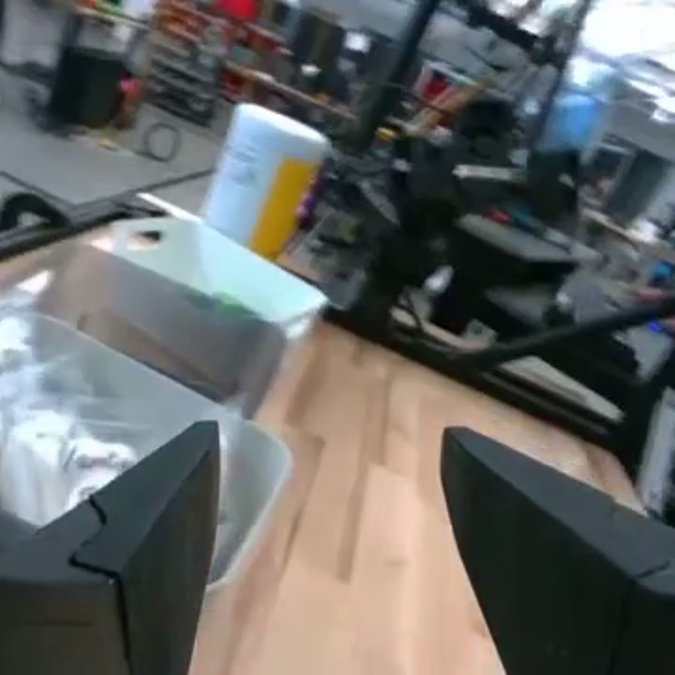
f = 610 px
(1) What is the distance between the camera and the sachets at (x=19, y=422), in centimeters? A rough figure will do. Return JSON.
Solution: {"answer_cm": 30}
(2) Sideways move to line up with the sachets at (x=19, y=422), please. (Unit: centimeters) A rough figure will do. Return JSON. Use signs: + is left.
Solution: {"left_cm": 14}
